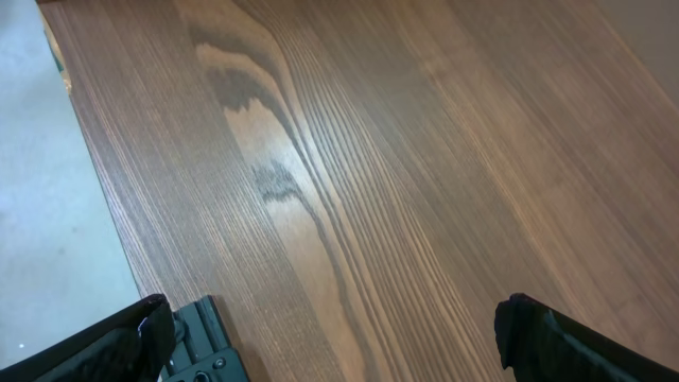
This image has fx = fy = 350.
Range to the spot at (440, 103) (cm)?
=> 47
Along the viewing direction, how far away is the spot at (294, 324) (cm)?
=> 34
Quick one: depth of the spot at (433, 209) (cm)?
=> 41
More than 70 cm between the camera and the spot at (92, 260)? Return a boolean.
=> False
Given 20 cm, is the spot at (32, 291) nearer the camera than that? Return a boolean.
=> False
